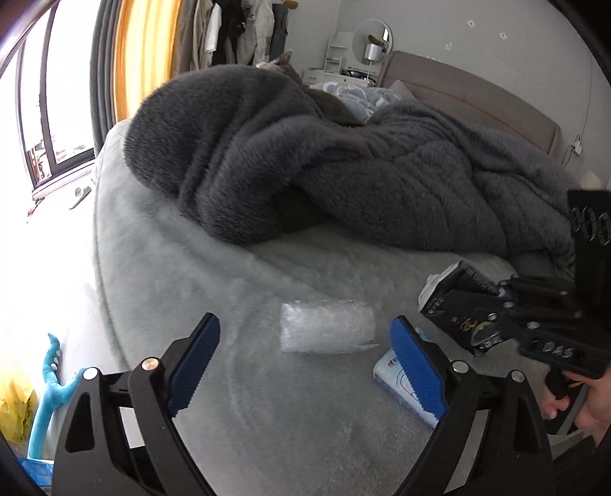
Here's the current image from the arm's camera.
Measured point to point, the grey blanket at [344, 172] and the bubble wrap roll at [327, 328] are thirteen centimetres apart.
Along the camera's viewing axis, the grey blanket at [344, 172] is nineteen centimetres out.
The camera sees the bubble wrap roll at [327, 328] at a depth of fourteen centimetres.
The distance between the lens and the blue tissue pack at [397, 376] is thirteen centimetres.
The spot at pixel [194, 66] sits one hundred two centimetres from the camera.
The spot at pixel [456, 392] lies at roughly six centimetres from the camera.
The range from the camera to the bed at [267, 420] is eleven centimetres.
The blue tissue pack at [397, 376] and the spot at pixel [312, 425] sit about six centimetres from each other.
